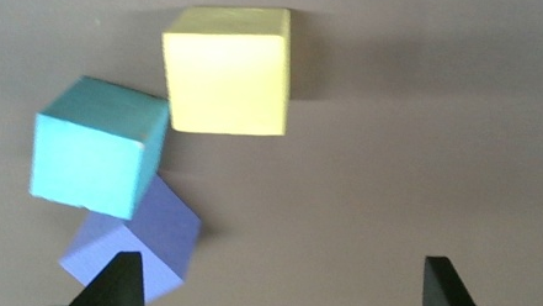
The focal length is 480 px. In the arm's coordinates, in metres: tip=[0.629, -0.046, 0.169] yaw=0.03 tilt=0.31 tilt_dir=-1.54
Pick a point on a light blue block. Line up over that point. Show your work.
Light blue block: at (101, 135)
Spot straight below the gripper: (297, 89)
Offset right in the picture ≈ -0.113 m
Offset up in the picture ≈ -0.003 m
Picture right, in the arm's axes = (cos(yaw), sin(yaw)) = (cos(0.03), sin(0.03)) = (1.000, 0.030)
Picture up, in the arm's axes = (-sin(yaw), cos(yaw)) = (-0.030, 1.000)
Move = offset right × picture right + offset up × picture up = -0.113 × (1.000, 0.030) + (-0.003) × (-0.030, 1.000) = (-0.113, -0.006) m
Goal = tip + move = (0.629, -0.046) + (-0.113, -0.006) = (0.516, -0.052) m
Length of the move = √((-0.113)² + (-0.006)²) = 0.113 m
Lined up before moving (within 0.02 m)? 0.113 ≥ 0.02, so no
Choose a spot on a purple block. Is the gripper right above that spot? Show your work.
Purple block: at (164, 227)
Spot straight below the gripper: (297, 89)
Offset right in the picture ≈ -0.096 m
Offset up in the picture ≈ -0.088 m
Picture right, in the arm's axes = (cos(yaw), sin(yaw)) = (cos(0.03), sin(0.03)) = (1.000, 0.030)
Picture up, in the arm's axes = (-sin(yaw), cos(yaw)) = (-0.030, 1.000)
Move = offset right × picture right + offset up × picture up = -0.096 × (1.000, 0.030) + (-0.088) × (-0.030, 1.000) = (-0.093, -0.091) m
Goal = tip + move = (0.629, -0.046) + (-0.093, -0.091) = (0.536, -0.137) m
Length of the move = √((-0.093)² + (-0.091)²) = 0.130 m
Lined up (within 0.02 m)? 0.130 ≥ 0.02, so no
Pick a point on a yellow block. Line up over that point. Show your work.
Yellow block: at (224, 52)
Spot straight below the gripper: (297, 89)
Offset right in the picture ≈ -0.036 m
Offset up in the picture ≈ 0.047 m
Picture right, in the arm's axes = (cos(yaw), sin(yaw)) = (cos(0.03), sin(0.03)) = (1.000, 0.030)
Picture up, in the arm's axes = (-sin(yaw), cos(yaw)) = (-0.030, 1.000)
Move = offset right × picture right + offset up × picture up = -0.036 × (1.000, 0.030) + 0.047 × (-0.030, 1.000) = (-0.037, 0.046) m
Goal = tip + move = (0.629, -0.046) + (-0.037, 0.046) = (0.592, 0.000) m
Length of the move = √((-0.037)² + 0.046²) = 0.059 m
Lined up before moving (within 0.02 m)? 0.059 ≥ 0.02, so no
